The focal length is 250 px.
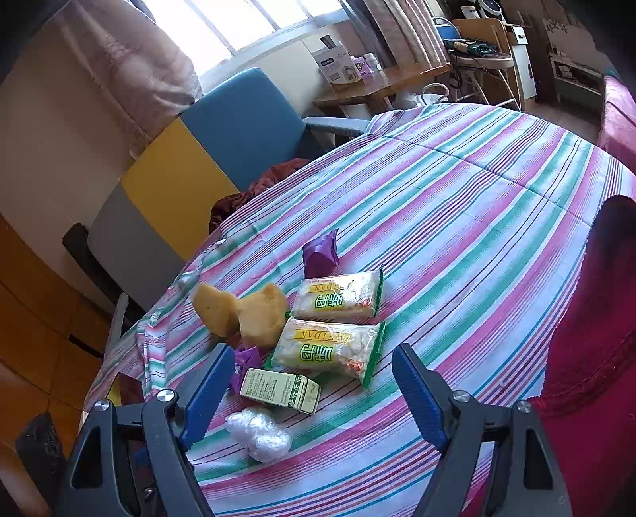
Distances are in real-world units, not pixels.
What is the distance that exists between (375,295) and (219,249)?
1.082 ft

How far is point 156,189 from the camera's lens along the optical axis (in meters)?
0.797

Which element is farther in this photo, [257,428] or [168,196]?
[168,196]

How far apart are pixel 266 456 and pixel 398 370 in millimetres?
150

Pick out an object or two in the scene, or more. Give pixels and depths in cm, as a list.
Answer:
- sponges (262, 318): 26.9 cm
- packs (338, 296): 24.5 cm
- box (280, 390): 19.8 cm
- wad (258, 434): 17.9 cm
- purple packet (320, 255): 28.8 cm

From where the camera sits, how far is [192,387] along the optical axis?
0.077 m

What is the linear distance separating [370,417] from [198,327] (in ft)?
1.030

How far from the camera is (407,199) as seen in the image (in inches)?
12.09

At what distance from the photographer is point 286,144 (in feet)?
2.817

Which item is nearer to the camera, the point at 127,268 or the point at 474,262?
the point at 474,262

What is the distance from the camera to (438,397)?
70mm

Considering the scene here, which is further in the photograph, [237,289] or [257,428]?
[237,289]

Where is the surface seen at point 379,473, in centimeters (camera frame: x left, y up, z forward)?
(-5.2, -15.1, 13.9)

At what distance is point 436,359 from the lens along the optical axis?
175 mm

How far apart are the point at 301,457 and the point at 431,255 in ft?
0.781

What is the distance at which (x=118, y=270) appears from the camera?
895mm

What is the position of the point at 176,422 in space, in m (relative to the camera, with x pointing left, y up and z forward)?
(0.045, -0.048, 0.061)

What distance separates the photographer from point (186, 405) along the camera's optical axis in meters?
0.067
